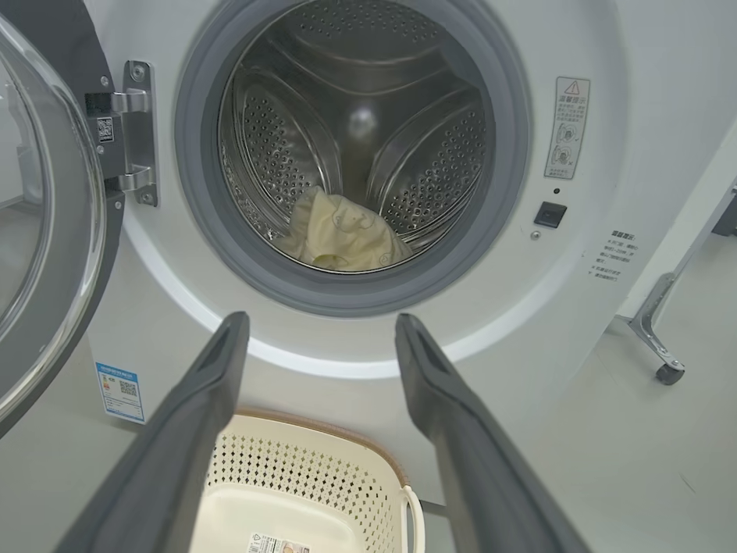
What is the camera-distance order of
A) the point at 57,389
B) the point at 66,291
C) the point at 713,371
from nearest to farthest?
the point at 66,291
the point at 57,389
the point at 713,371

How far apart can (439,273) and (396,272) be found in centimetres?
4.9

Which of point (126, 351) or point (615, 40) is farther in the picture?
point (126, 351)

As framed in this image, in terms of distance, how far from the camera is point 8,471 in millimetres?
454

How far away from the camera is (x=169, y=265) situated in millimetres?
409

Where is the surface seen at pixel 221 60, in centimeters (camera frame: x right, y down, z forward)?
(-12.4, -18.5, 30.5)

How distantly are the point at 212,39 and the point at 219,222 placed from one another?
0.555 ft

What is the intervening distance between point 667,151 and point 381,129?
1.206 ft

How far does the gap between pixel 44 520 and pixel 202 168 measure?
489mm

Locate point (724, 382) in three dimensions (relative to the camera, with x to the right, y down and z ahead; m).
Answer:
(0.962, 0.286, 1.114)

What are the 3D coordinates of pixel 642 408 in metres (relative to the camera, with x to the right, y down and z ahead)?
(0.620, 0.300, 0.934)

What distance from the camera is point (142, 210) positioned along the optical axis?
0.38 m

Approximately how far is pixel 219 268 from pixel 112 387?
0.916 feet

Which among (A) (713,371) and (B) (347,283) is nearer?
(B) (347,283)

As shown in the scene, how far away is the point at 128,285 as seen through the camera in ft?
1.34

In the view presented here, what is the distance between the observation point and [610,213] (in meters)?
0.34

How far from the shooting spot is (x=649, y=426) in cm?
88.3

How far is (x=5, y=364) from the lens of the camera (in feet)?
0.72

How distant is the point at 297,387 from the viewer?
469 millimetres

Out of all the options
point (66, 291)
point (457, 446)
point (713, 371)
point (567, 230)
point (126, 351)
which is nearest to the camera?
point (457, 446)

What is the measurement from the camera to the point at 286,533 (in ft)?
1.61

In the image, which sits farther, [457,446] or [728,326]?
[728,326]

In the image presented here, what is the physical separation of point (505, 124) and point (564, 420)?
721 mm
